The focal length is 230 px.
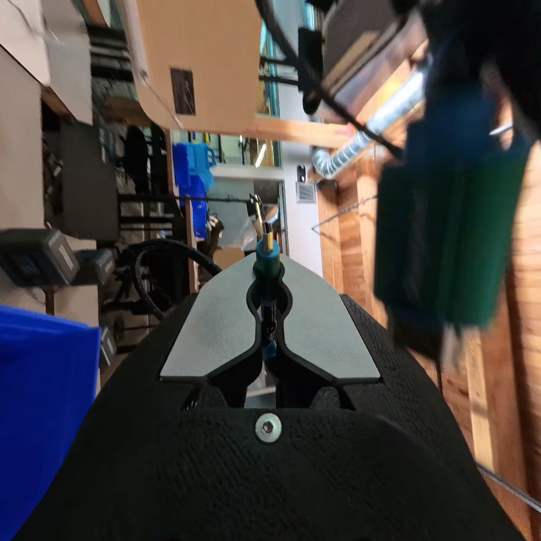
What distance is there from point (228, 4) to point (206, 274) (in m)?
1.53

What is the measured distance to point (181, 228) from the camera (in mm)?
1652

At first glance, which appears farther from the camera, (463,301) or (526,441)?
(526,441)

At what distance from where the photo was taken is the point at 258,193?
14.722ft

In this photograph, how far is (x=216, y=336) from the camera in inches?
3.00

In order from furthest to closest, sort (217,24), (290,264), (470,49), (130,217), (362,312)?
1. (130,217)
2. (217,24)
3. (290,264)
4. (362,312)
5. (470,49)

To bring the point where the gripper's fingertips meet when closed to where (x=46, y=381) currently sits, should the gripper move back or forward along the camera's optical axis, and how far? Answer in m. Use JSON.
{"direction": "forward", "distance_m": 0.140}

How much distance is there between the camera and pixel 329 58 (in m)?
0.66

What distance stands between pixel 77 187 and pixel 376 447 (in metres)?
0.63

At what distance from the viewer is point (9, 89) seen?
0.31 meters

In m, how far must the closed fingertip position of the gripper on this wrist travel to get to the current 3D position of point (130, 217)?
2.07

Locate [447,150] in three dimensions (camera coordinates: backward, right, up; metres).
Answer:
(-0.034, 0.027, 0.018)

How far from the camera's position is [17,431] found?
0.863 ft

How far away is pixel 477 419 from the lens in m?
1.89

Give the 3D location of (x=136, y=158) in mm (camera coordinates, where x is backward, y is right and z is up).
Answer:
(-1945, -1148, 960)

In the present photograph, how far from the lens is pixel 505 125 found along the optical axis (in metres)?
2.17

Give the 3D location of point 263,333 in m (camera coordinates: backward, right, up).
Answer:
(-0.117, -0.004, -0.032)

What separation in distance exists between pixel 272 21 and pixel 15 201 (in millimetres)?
411

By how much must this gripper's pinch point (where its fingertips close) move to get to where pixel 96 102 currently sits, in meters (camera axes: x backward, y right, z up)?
(-2.073, -1.697, 1.637)

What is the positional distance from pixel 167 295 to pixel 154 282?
0.420 ft

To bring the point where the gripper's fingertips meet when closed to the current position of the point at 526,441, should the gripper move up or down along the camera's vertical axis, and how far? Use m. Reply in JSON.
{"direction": "down", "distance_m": 1.434}

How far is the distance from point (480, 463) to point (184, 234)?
3.04m

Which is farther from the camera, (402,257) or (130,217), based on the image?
(130,217)

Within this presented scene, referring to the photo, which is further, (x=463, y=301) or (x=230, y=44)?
(x=230, y=44)

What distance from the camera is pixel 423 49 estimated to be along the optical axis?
1802mm

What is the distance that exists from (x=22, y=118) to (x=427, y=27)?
52.4cm

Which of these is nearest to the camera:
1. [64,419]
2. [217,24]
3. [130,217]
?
[64,419]
